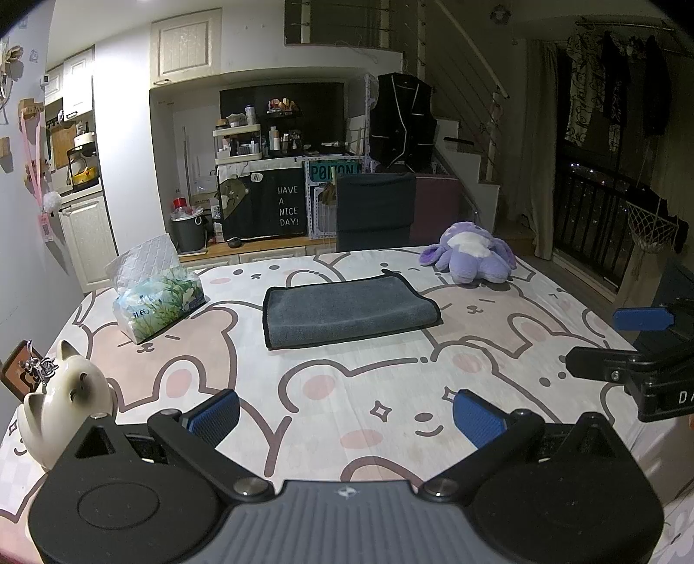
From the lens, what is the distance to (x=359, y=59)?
160.4cm

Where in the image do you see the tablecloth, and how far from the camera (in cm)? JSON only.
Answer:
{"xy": [347, 390], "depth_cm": 43.3}

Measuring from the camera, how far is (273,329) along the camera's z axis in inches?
19.55

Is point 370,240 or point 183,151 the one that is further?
point 183,151

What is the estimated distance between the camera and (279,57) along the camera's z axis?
4.930ft

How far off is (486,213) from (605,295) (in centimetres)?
129.0

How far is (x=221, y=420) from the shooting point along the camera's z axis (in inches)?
4.72

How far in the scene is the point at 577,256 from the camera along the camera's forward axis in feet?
8.124

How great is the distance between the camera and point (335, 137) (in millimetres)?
2288

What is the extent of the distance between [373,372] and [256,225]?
2.024 metres

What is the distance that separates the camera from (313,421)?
0.388 meters

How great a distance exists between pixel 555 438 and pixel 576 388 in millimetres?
450

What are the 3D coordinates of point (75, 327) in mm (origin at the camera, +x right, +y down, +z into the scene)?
(-606, 25, 540)

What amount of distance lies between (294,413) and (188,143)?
249.8cm

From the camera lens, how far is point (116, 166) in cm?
160.3

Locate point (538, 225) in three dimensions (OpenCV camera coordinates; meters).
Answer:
(1.883, -0.894, 2.683)

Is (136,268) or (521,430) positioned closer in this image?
(521,430)

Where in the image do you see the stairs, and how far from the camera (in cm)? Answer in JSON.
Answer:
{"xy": [472, 173], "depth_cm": 223.8}

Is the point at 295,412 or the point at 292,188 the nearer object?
the point at 295,412
